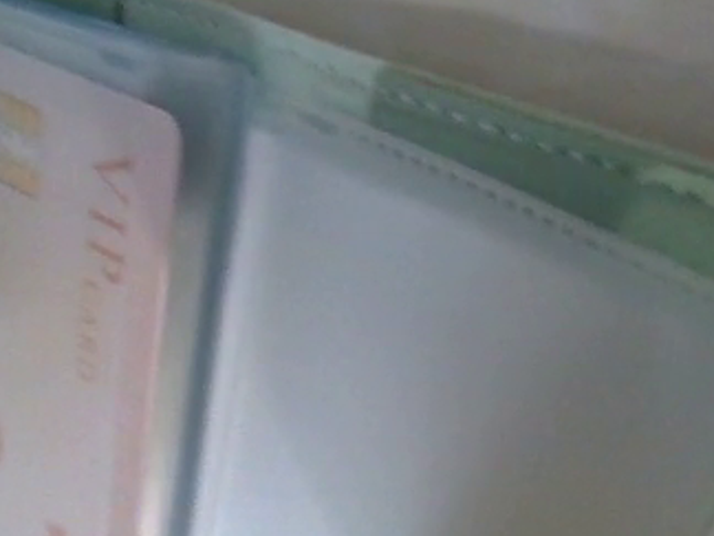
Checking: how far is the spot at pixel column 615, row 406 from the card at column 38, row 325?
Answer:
7.6 centimetres
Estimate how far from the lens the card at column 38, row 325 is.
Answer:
11.4 centimetres
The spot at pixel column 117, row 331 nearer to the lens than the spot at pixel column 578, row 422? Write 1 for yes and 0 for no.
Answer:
0
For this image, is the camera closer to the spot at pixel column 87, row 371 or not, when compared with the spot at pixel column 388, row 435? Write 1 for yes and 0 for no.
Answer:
0
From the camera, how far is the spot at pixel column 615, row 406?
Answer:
7.5 centimetres
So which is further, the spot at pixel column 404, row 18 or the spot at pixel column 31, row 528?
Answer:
the spot at pixel column 31, row 528
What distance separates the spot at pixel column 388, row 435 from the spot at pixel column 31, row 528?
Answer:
6.7 centimetres
